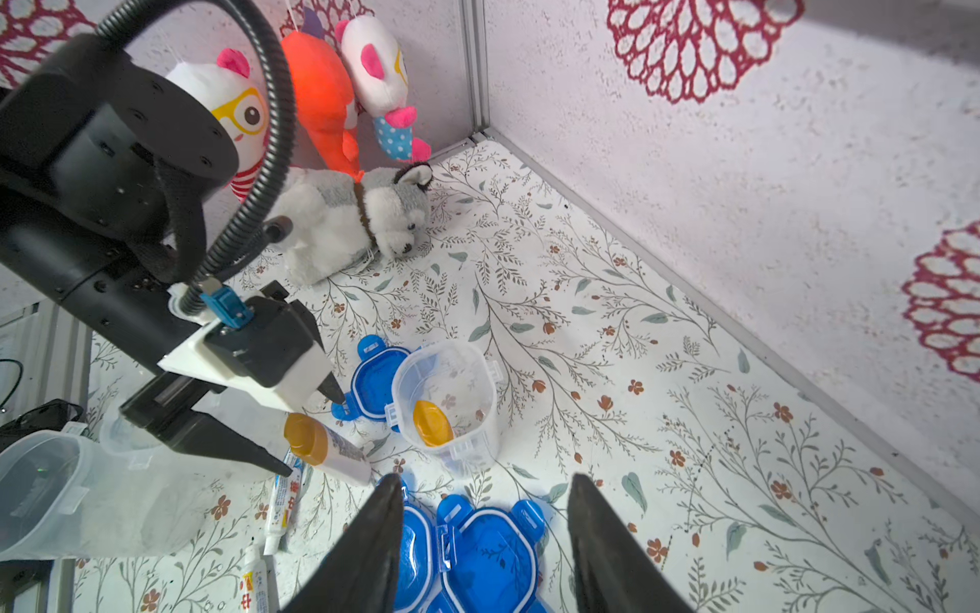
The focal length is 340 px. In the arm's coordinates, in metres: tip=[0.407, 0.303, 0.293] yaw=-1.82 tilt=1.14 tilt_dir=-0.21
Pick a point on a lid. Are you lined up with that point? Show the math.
Lid: pixel (491, 578)
Spot straight below the gripper: (508, 562)
Offset right in the image: about -0.015 m
Offset up in the image: about -0.011 m
Image right, in the arm's axes = (cos(yaw), sin(yaw)) = (cos(-1.82), sin(-1.82)) = (-0.247, -0.969)
Image up, in the arm's axes = (-sin(yaw), cos(yaw)) = (0.969, -0.247)
Move = offset right * image right + offset up * image up = -0.015 * (-0.247, -0.969) + (-0.011) * (0.969, -0.247) = (-0.007, 0.017) m
Target = tip + move = (0.407, 0.303) + (-0.007, 0.017) = (0.400, 0.320) m
Distance to move = sqrt((-0.007)^2 + 0.017^2) = 0.018 m
Lined up (within 0.02 m)? 0.018 < 0.02, so yes
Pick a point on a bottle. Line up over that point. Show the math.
Bottle: pixel (321, 448)
Spot straight below the gripper: (508, 562)
Offset right in the image: about -0.145 m
Offset up in the image: about 0.062 m
Image right, in the arm's axes = (cos(yaw), sin(yaw)) = (cos(-1.82), sin(-1.82)) = (-0.247, -0.969)
Image up, in the arm's axes = (-sin(yaw), cos(yaw)) = (0.969, -0.247)
Move = offset right * image right + offset up * image up = -0.145 * (-0.247, -0.969) + 0.062 * (0.969, -0.247) = (0.096, 0.125) m
Target = tip + move = (0.407, 0.303) + (0.096, 0.125) = (0.503, 0.428) m
Distance to move = sqrt(0.096^2 + 0.125^2) = 0.158 m
Already lined up (within 0.02 m)? 0.158 >= 0.02, so no
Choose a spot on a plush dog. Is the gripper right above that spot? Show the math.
Plush dog: pixel (352, 218)
Spot straight below the gripper: (508, 562)
Offset right in the image: about -0.202 m
Offset up in the image: about 0.351 m
Image right, in the arm's axes = (cos(yaw), sin(yaw)) = (cos(-1.82), sin(-1.82)) = (-0.247, -0.969)
Image up, in the arm's axes = (-sin(yaw), cos(yaw)) = (0.969, -0.247)
Move = offset right * image right + offset up * image up = -0.202 * (-0.247, -0.969) + 0.351 * (0.969, -0.247) = (0.390, 0.109) m
Target = tip + move = (0.407, 0.303) + (0.390, 0.109) = (0.797, 0.412) m
Distance to move = sqrt(0.390^2 + 0.109^2) = 0.405 m
Lined up (within 0.02 m)? 0.405 >= 0.02, so no
